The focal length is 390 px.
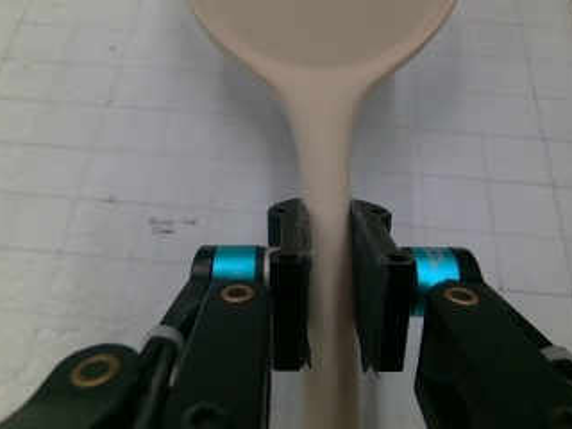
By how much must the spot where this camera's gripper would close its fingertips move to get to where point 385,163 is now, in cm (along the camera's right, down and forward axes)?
(2.5, -2.5, 2.8)

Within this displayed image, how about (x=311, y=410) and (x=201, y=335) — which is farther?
(x=311, y=410)

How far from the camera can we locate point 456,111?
0.150 m

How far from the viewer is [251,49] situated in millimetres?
100

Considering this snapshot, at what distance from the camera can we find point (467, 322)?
0.063 meters

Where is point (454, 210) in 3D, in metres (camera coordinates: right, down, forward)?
(0.058, -0.002, 0.133)

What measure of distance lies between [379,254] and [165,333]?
4.2 cm

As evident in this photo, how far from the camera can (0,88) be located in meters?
0.152

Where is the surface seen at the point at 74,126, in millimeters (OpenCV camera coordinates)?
(-80, -33, 145)

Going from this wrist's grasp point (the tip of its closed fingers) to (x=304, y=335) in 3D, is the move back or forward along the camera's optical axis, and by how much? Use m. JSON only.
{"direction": "back", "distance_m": 0.033}

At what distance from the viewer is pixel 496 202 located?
0.134m

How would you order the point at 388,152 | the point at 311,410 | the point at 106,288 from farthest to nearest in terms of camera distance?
the point at 388,152, the point at 106,288, the point at 311,410

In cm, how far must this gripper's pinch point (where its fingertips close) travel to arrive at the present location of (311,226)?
1.8

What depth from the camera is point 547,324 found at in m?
0.117

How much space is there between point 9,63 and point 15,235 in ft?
0.258

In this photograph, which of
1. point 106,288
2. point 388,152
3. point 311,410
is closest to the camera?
point 311,410

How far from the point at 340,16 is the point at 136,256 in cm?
9.5

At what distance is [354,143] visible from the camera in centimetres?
14.4

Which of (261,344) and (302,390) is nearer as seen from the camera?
(261,344)

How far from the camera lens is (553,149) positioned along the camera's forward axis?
144 millimetres

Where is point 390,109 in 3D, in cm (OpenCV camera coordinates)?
(4.1, -4.1, 15.0)

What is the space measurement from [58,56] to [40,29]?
0.019 meters

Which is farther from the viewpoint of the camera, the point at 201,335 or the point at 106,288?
the point at 106,288

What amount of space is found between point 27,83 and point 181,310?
136mm

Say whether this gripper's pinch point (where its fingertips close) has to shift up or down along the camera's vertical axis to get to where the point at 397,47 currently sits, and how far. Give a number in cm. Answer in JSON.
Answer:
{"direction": "up", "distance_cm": 5.1}

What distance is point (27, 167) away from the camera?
0.138 meters

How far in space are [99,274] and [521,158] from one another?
0.500 feet
